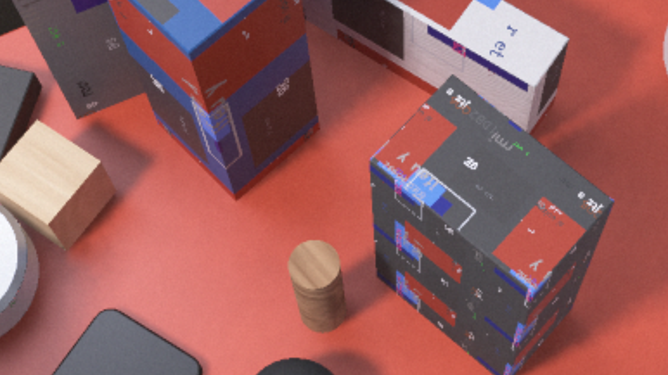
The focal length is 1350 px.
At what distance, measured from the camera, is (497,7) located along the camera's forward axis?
0.745 metres

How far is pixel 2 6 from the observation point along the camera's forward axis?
4.645 feet

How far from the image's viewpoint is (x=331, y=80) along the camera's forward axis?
2.724ft

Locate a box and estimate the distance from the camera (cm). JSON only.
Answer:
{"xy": [414, 9], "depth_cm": 74.7}

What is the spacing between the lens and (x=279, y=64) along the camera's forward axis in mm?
708

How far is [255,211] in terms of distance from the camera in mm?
801

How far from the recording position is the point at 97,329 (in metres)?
0.771

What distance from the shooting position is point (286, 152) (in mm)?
805

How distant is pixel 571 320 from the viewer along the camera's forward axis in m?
0.767
